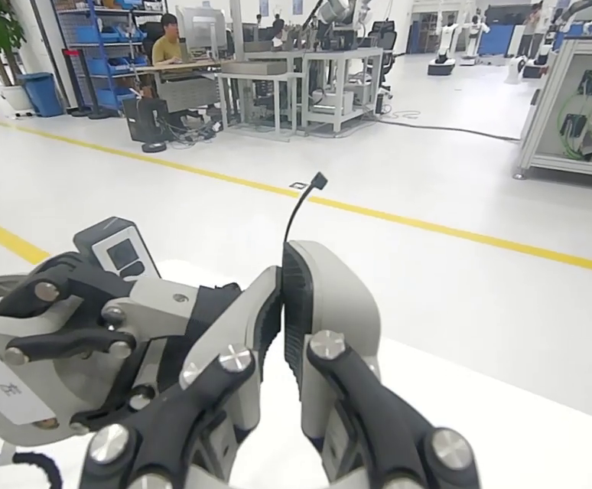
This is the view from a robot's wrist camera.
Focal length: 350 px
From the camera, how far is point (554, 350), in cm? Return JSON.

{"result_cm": 131.2}

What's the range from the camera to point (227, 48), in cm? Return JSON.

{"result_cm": 407.2}

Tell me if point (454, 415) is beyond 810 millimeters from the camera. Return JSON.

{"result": false}

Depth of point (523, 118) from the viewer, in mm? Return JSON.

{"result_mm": 4152}

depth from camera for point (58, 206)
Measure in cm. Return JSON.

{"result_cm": 235.4}

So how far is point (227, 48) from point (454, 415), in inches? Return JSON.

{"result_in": 179.2}

